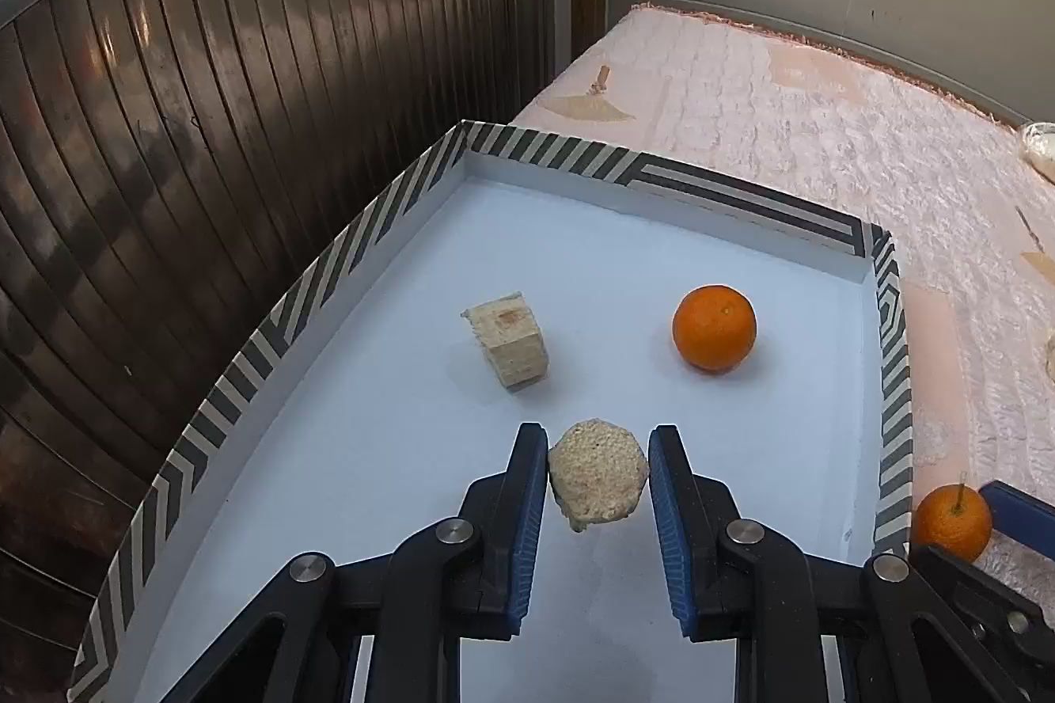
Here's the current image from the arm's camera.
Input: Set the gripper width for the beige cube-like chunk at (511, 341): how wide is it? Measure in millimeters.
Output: Approximately 20mm
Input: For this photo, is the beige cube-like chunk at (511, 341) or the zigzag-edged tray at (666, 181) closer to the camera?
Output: The beige cube-like chunk
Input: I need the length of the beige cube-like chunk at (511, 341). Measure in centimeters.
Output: Approximately 3cm
